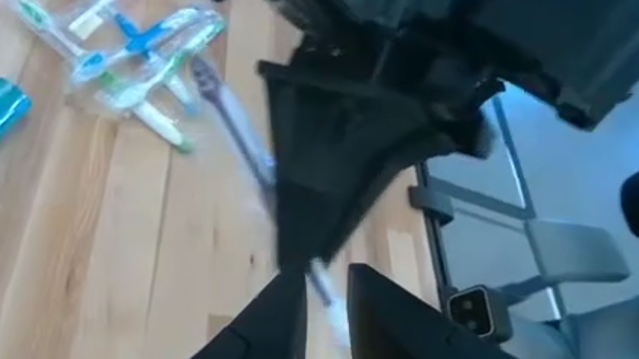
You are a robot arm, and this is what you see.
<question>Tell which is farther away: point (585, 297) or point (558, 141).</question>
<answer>Point (558, 141), by depth.</answer>
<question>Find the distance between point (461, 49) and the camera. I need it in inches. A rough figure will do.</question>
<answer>About 7 in.</answer>
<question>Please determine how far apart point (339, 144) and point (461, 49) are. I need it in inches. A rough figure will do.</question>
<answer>Best guess: 2 in.</answer>
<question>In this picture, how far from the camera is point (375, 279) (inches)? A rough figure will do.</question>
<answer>The camera is 4 in from point (375, 279).</answer>
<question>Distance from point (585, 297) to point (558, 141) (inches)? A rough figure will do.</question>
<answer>The distance is about 39 in.</answer>
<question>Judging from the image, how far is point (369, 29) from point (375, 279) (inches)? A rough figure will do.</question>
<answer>Looks like 3 in.</answer>
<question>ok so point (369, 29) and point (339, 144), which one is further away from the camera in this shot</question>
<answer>Farther: point (339, 144)</answer>
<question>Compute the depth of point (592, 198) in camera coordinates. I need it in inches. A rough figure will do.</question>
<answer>That's 106 in.</answer>
